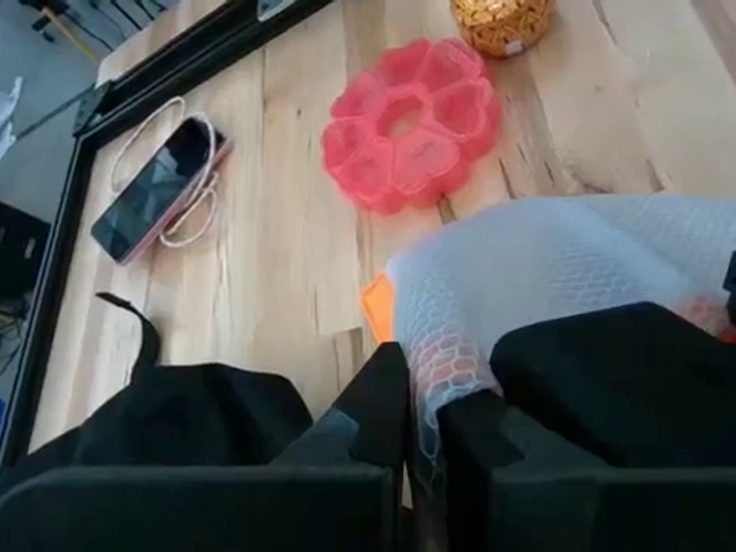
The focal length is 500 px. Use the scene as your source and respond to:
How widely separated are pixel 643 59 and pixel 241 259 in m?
0.301

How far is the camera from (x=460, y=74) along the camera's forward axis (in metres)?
0.315

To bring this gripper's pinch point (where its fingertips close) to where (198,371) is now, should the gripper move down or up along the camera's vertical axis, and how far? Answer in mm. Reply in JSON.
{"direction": "down", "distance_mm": 34}

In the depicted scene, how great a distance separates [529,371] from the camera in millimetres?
91

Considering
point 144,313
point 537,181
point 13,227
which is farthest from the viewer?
point 13,227

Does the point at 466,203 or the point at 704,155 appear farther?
the point at 466,203

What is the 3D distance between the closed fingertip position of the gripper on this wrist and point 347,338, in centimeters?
20.7

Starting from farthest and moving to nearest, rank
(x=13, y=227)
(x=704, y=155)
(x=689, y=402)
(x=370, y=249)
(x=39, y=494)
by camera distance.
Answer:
(x=13, y=227) → (x=370, y=249) → (x=704, y=155) → (x=689, y=402) → (x=39, y=494)

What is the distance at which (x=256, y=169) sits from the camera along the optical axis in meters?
0.427

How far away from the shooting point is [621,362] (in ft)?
0.293

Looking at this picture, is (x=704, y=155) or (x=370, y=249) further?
(x=370, y=249)

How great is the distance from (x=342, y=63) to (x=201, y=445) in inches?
12.54

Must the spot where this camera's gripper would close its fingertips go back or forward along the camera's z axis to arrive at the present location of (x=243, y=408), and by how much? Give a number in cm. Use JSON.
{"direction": "forward", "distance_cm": 15.8}

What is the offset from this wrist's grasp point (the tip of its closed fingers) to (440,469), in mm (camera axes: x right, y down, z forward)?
(2, 11, -31)

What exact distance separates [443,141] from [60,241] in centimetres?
44.6

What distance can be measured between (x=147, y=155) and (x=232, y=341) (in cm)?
28.0

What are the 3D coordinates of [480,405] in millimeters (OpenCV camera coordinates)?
(17, 20, 75)

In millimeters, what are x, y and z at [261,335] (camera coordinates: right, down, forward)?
(-76, 42, 353)

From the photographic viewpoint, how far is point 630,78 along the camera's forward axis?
0.916ft

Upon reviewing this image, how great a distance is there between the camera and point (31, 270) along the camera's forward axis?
7.373 ft

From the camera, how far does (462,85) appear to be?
31.0 centimetres

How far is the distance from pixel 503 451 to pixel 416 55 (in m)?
0.328

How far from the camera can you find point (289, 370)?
0.328m

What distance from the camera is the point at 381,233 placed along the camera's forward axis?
13.01 inches

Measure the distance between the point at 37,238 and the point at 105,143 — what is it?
2043 mm

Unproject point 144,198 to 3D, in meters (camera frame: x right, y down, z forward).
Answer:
(-0.207, -0.072, 0.458)

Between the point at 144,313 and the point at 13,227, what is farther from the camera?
the point at 13,227
